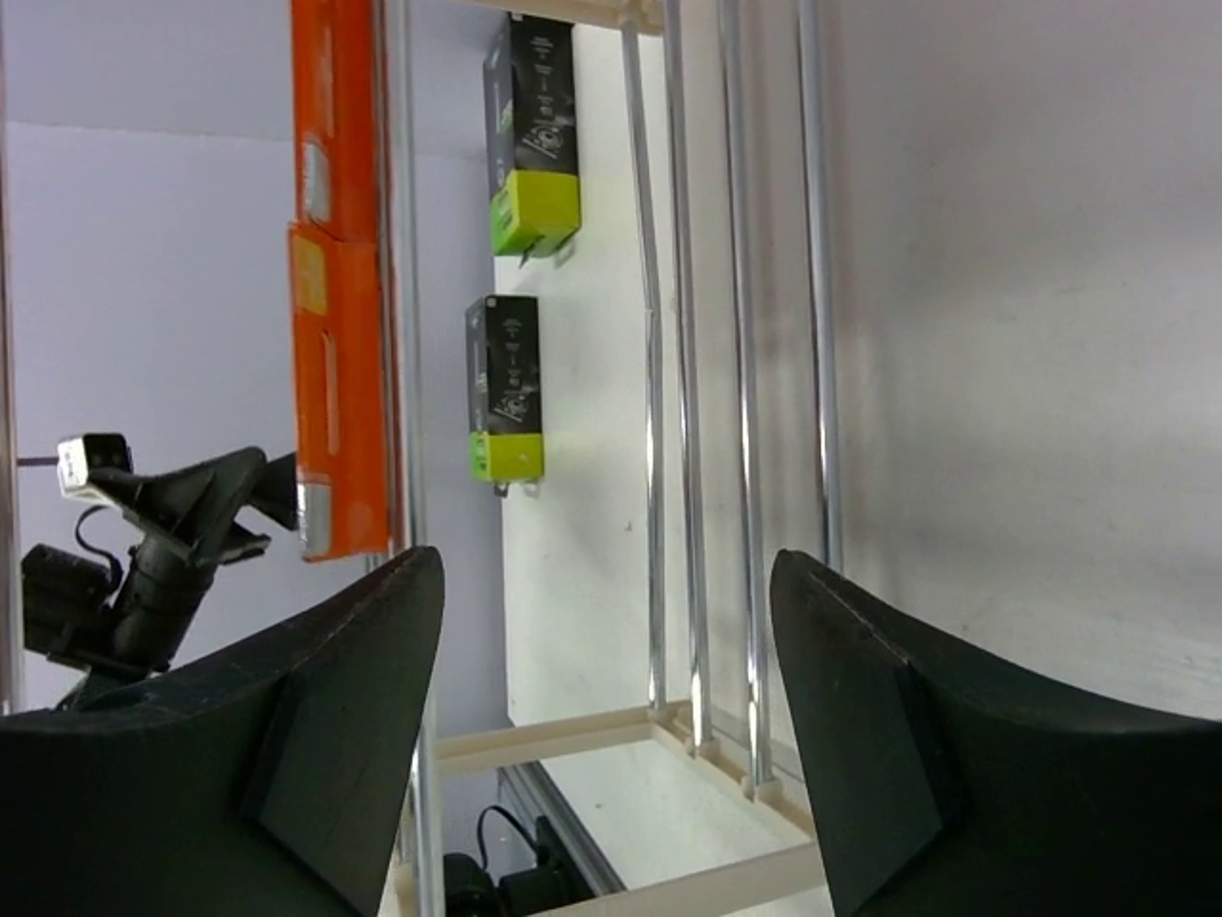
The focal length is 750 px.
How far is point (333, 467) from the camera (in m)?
0.22
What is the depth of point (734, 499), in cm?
41.3
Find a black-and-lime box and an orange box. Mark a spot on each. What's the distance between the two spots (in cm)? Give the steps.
Black-and-lime box: at (503, 323), depth ≈ 74.0 cm
Orange box: at (337, 295), depth ≈ 22.6 cm
Difference in the image plane ≈ 8.4 cm
Depth difference = 74.0 - 22.6 = 51.4 cm
Distance = sqrt(difference in the image plane^2 + depth difference^2) = sqrt(8.4^2 + 51.4^2) = 52.1 cm
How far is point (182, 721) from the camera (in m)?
0.06
